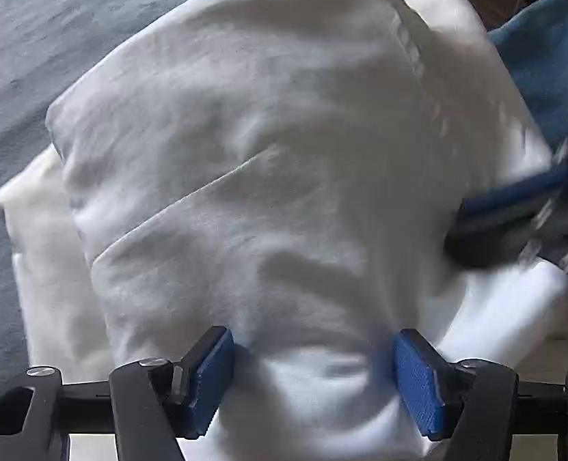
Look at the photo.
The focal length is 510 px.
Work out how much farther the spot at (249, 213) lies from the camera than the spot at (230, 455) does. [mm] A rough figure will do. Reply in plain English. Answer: About 24 millimetres further away.
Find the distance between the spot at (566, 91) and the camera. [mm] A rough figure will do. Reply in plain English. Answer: I'd say 345 millimetres.
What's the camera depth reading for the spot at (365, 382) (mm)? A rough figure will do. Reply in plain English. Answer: Around 143 millimetres.
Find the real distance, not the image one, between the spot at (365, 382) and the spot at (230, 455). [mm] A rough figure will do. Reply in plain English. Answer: Somewhere around 46 millimetres.
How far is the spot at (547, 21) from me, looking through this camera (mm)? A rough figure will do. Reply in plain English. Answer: Maybe 385 millimetres.
